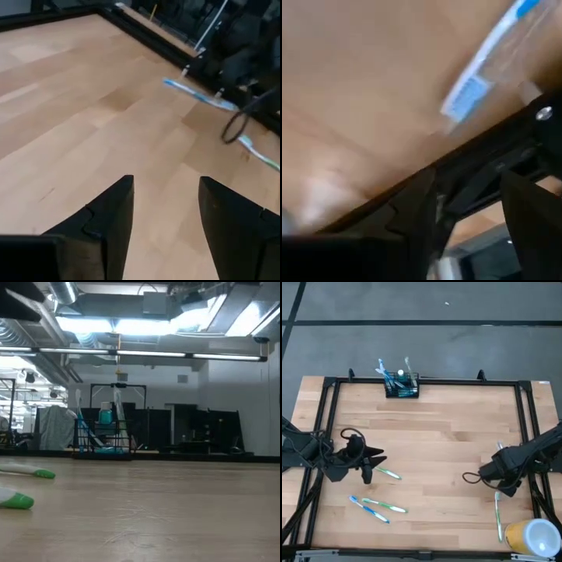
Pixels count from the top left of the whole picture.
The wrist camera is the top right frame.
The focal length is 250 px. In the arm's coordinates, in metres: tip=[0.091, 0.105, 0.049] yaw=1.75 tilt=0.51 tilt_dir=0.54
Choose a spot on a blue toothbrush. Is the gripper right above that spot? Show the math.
Blue toothbrush: pixel (482, 58)
Where the gripper would land: (444, 89)
Error right in the picture ≈ 0.021 m
Error up in the picture ≈ 0.019 m
Picture right, in the arm's axes = (cos(yaw), sin(yaw)) = (cos(1.75), sin(1.75)) = (-0.178, 0.984)
Picture up, in the arm's axes = (-sin(yaw), cos(yaw)) = (-0.984, -0.178)
Move = error right × picture right + error up × picture up = 0.021 × (-0.178, 0.984) + 0.019 × (-0.984, -0.178) = (-0.022, 0.017) m
New position = tip + move = (0.091, 0.105) + (-0.022, 0.017) = (0.069, 0.122) m
Length of the move = √((-0.022)² + 0.017²) = 0.028 m
Lined up (within 0.02 m)? 0.028 ≥ 0.02, so no
